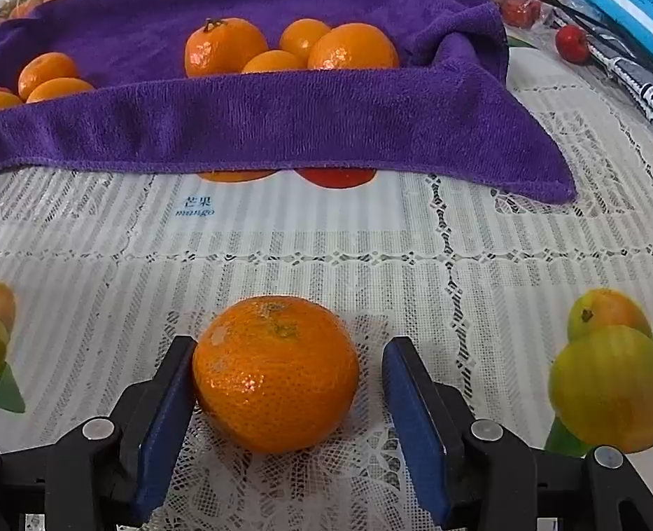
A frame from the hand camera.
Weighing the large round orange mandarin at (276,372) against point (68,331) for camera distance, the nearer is the large round orange mandarin at (276,372).
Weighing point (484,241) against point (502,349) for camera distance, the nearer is point (502,349).
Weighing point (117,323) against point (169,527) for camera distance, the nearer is point (169,527).
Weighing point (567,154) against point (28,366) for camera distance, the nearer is point (28,366).
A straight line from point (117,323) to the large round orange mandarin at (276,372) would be seventy-five millimetres long.
